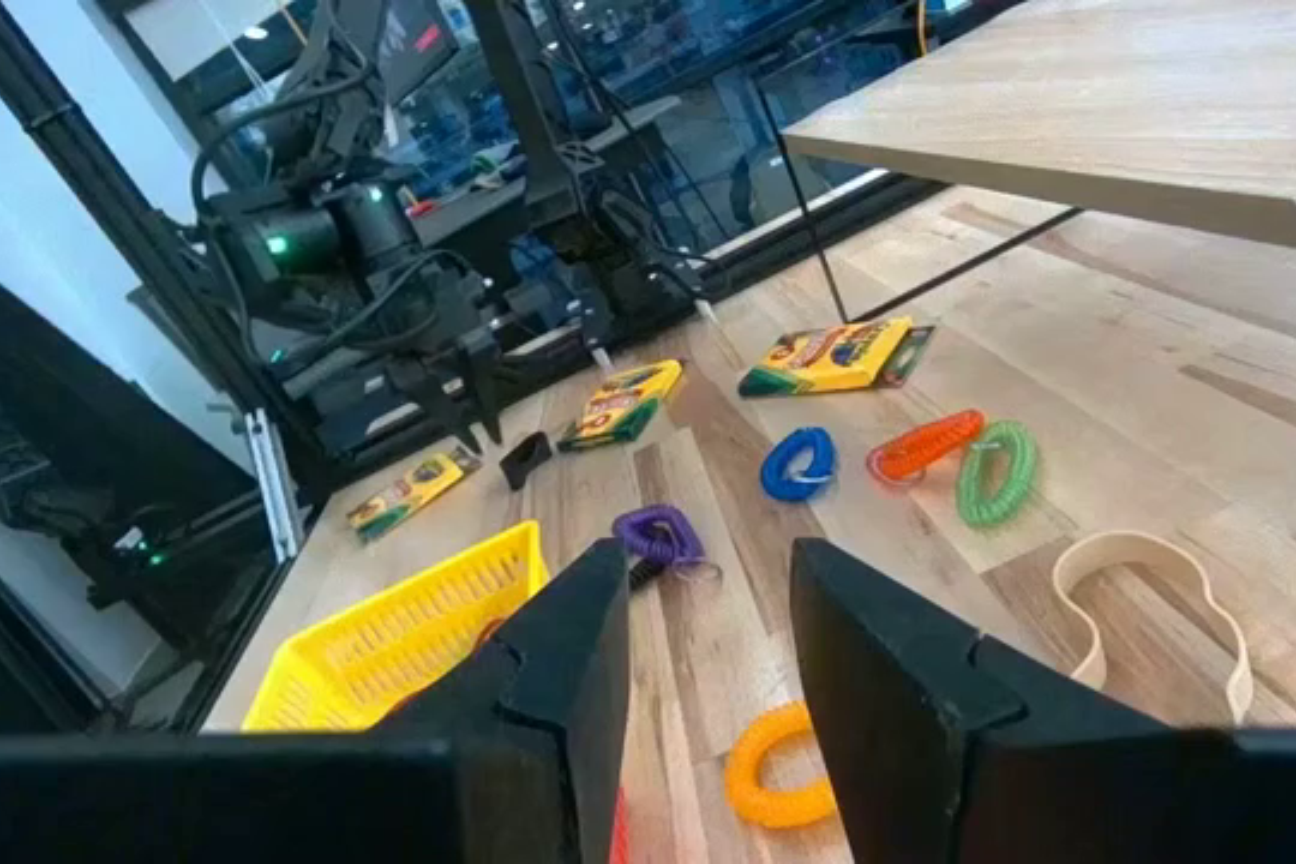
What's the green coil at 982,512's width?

0.03m.

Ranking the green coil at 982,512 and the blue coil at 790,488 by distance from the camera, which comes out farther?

The blue coil.

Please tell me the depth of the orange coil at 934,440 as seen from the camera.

0.38m.

